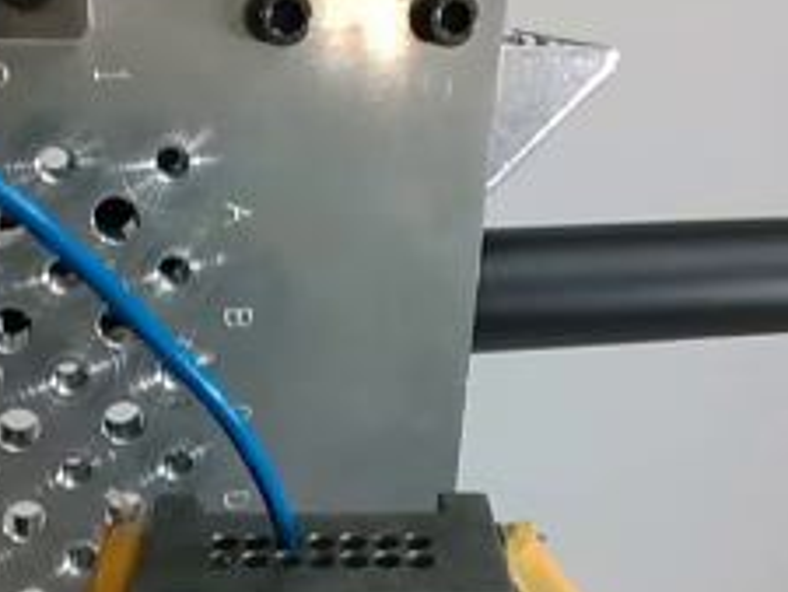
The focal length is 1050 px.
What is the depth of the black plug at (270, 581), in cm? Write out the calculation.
True span ~ 4.0 cm
Opposite edges: (131, 581), (509, 581)
Span in the image = 509 - 131 = 378 px
Distance from the camera = focal length * true span / span in the image = 1050 * 4.0 / 378 = 11.1 cm
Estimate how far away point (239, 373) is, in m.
0.207
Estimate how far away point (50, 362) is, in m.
0.197
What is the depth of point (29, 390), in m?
0.198
